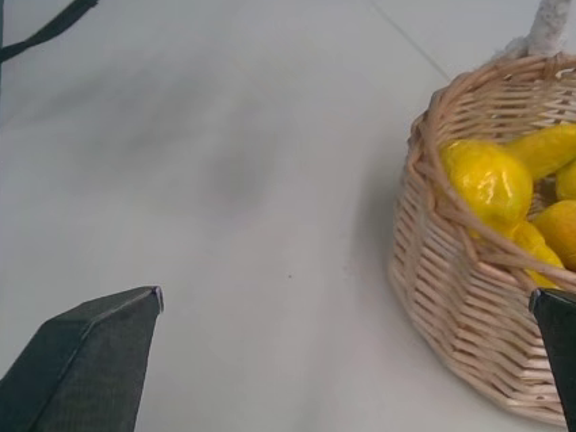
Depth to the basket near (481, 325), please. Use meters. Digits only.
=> 0.239
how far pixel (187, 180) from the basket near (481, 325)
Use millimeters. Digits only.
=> 233
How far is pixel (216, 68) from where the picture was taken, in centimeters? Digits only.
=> 50.0
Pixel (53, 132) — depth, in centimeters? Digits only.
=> 43.6
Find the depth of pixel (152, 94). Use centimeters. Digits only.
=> 46.9
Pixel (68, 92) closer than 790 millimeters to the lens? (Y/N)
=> Y
